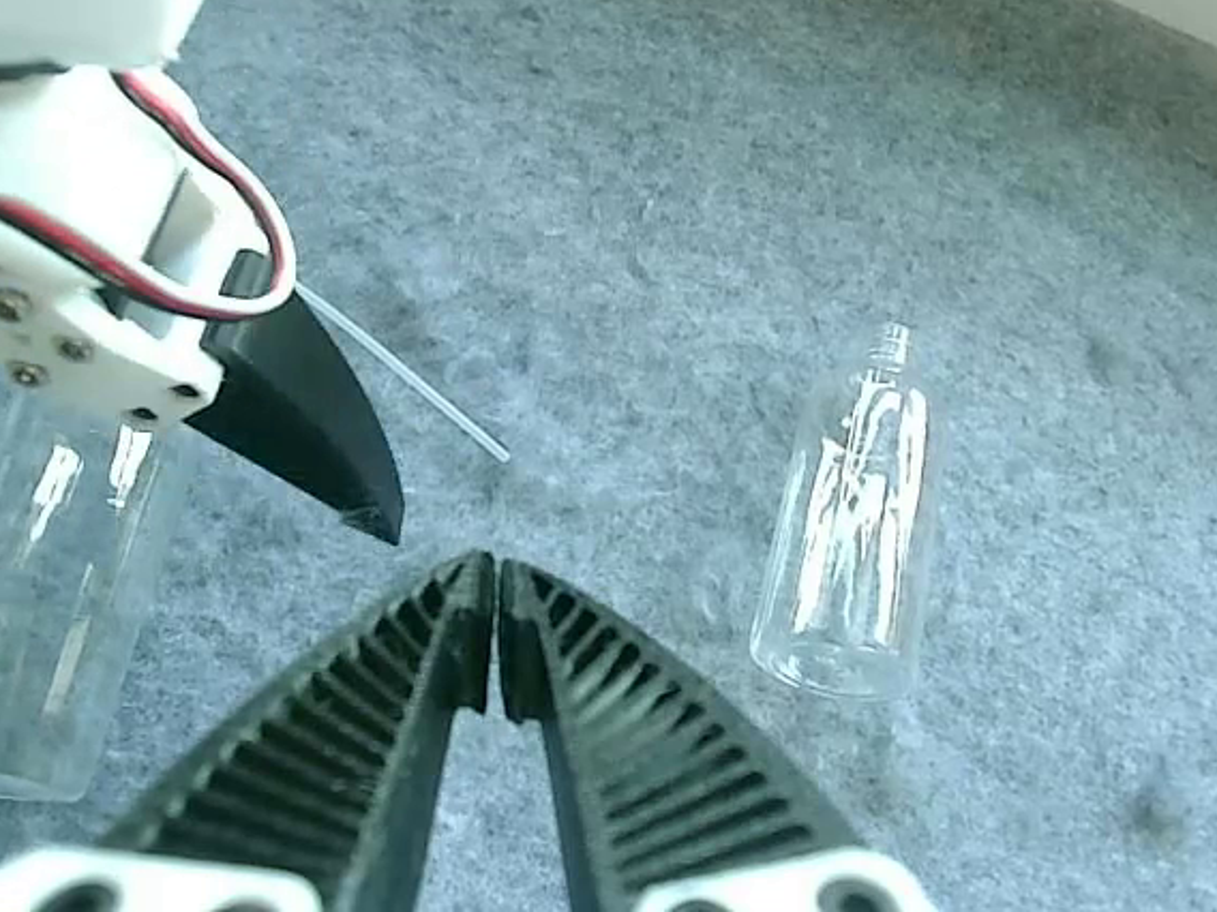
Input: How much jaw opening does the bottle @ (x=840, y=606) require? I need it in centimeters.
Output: Approximately 4.9 cm.
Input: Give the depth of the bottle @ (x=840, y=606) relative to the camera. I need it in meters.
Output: Approximately 0.277 m.
